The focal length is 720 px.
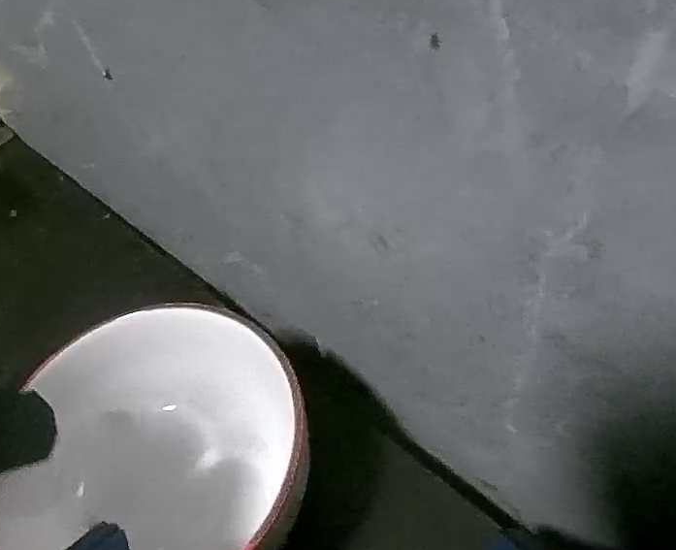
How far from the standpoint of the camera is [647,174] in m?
0.076

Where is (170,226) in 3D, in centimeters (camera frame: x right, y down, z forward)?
(-5.9, -1.8, 25.2)

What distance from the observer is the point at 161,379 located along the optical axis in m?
0.188

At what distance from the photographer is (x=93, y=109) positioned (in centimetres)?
22.6

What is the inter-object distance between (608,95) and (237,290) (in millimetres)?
183

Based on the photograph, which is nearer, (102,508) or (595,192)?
(595,192)

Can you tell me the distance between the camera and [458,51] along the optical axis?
87mm

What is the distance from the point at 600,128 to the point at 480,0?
0.020m

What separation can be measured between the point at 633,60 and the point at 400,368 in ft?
0.401

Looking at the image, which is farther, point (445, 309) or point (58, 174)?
point (58, 174)

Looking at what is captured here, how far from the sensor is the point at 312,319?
204 mm

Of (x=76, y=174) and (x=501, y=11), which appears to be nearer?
(x=501, y=11)

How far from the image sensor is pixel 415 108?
102 mm

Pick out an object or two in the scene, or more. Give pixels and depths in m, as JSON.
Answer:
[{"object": "bowl", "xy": [179, 439], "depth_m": 0.184}]

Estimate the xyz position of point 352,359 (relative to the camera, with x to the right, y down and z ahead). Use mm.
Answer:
(4, 23, 201)

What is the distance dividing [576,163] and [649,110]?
0.050 feet

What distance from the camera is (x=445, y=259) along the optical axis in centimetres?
12.6

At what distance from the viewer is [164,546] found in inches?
6.66
